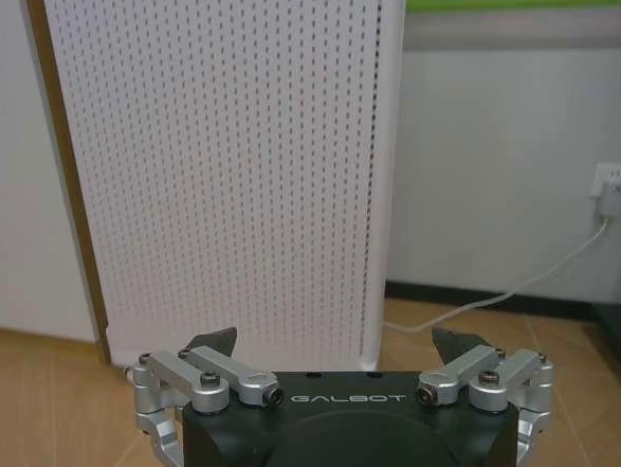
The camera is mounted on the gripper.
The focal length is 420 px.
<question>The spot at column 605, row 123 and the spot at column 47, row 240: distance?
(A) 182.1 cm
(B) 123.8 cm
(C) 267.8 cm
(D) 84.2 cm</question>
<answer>B</answer>
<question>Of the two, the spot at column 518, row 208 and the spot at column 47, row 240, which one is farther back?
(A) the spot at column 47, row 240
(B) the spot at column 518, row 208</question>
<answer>B</answer>
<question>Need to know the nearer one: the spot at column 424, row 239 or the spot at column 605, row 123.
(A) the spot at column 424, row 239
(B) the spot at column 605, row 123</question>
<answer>B</answer>
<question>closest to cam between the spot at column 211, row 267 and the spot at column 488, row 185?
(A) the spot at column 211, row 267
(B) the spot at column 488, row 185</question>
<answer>A</answer>
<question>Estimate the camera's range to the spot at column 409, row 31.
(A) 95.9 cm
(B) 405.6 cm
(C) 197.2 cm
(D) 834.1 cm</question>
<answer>A</answer>
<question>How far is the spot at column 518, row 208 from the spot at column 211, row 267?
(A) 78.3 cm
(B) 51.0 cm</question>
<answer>A</answer>
